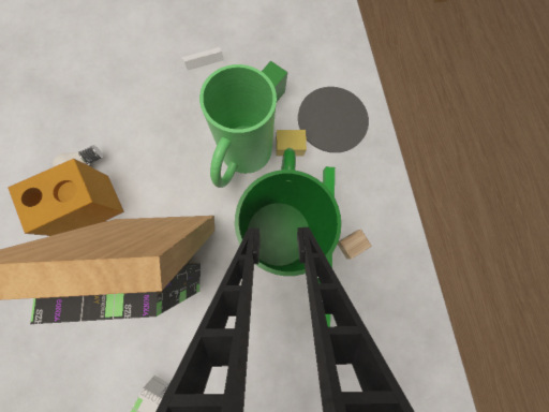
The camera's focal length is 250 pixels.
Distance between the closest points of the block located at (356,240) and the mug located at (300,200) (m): 0.030m
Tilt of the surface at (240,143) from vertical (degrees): 0°
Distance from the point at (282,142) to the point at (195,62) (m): 0.160m
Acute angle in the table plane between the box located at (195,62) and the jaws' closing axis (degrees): 19°
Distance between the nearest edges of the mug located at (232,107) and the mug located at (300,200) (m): 0.021m
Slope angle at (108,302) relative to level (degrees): 0°
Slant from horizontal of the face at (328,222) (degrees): 90°
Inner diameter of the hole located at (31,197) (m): 0.019m
